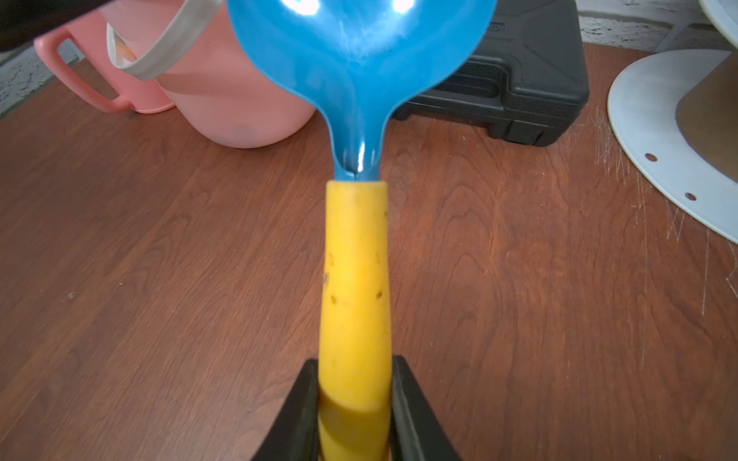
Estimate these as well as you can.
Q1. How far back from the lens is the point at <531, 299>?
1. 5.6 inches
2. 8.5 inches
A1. 2. 8.5 inches

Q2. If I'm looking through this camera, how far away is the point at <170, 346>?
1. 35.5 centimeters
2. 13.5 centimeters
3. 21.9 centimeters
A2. 3. 21.9 centimeters

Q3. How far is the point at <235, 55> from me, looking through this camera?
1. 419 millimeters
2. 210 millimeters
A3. 2. 210 millimeters

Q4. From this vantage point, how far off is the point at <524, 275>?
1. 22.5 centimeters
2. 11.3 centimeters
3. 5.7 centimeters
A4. 1. 22.5 centimeters

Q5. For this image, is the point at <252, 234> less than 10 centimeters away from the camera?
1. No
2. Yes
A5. 1. No

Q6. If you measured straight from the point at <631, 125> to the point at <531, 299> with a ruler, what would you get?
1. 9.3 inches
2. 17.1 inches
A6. 1. 9.3 inches

